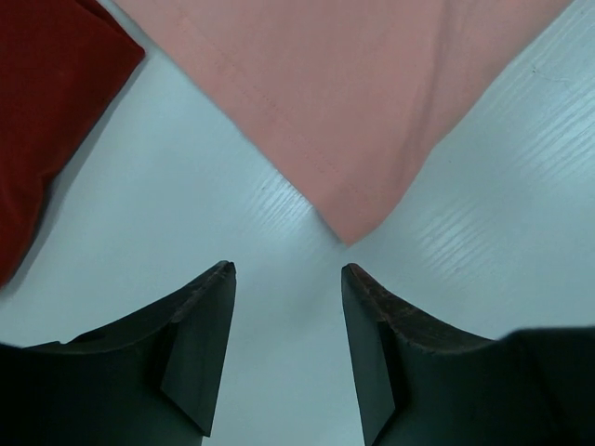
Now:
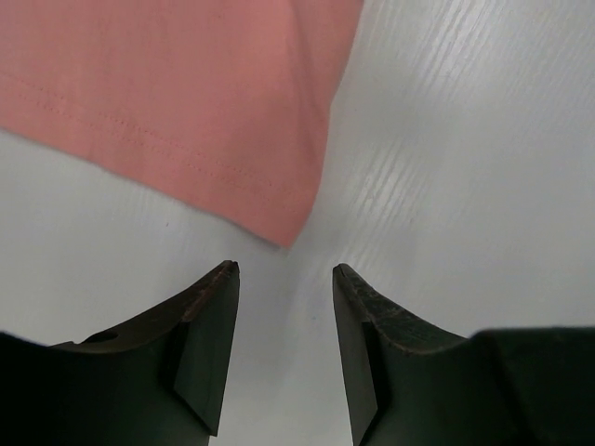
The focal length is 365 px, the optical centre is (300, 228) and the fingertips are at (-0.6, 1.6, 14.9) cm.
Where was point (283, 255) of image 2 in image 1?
[340, 251]
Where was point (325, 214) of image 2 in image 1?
[389, 232]
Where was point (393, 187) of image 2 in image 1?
[454, 236]
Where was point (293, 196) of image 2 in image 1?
[370, 207]
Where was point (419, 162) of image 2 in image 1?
[485, 224]
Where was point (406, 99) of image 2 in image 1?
[496, 171]
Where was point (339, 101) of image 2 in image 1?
[438, 150]
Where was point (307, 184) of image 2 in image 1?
[385, 203]
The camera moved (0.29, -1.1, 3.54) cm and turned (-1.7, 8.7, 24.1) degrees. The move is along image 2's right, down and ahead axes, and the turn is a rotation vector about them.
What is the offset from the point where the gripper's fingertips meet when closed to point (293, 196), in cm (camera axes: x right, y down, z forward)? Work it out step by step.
Match in image 1: (370, 207)
Lens distortion: small
With the camera's turn undone = (370, 207) rotated by (1.7, -8.7, -24.1) degrees = (299, 182)
Disparity in y = 182 − 196 = -14 px
Pixels from centre = 182 − 228 = -46 px
Depth = (focal length × move down − pixels from centre × move ahead) ÷ disparity = (365 × (-1.1) − (-46) × 3.54) ÷ (-14) = (-401.5 − (-162.84)) ÷ (-14) = -238.66 ÷ (-14) = 17.0 cm
Right of the camera = (x − centre x) × depth ÷ focal length = (293 − 300) × 17.0 ÷ 365 = -0.3 cm
Down from the camera = (y − centre y) × depth ÷ focal length = (196 − 228) × 17.0 ÷ 365 = -1.5 cm
Offset = (right, down, depth) − fingertips = (-0.3, -1.5, 17.0) − (-0.6, 1.6, 14.9) = (0.3, -3.1, 2.1) cm
Between the fingers? no
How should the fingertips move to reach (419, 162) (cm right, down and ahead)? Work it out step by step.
Match in image 1: (485, 224)
Lens distortion: small, but there's too little parallax to triangulate reliably
Depth ≈ 17.7 cm
Right of the camera = (x − centre x) × depth ÷ focal length = (419 − 300) × 17.7 ÷ 365 = 5.8 cm
Down from the camera = (y − centre y) × depth ÷ focal length = (162 − 228) × 17.7 ÷ 365 = -3.2 cm
Offset = (right, down, depth) − fingertips = (5.8, -3.2, 17.7) − (-0.6, 1.6, 14.9) = (6.4, -4.8, 2.8) cm
Between the fingers? no
